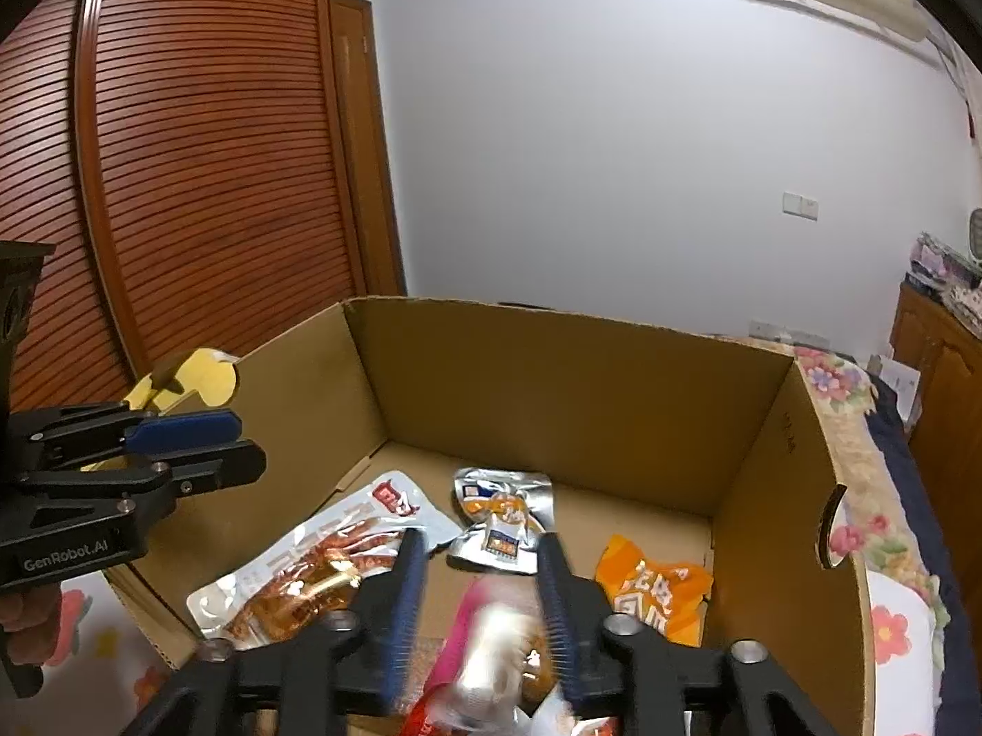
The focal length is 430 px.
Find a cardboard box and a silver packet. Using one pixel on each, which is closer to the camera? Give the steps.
Cardboard box: pixel (680, 443), depth ≈ 23.5 cm
Silver packet: pixel (507, 505), depth ≈ 26.2 cm
Compare the depths: 23.5 < 26.2
Closer to the camera: cardboard box
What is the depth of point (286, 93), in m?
0.713
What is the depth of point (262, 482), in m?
0.248
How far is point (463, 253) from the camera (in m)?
2.006
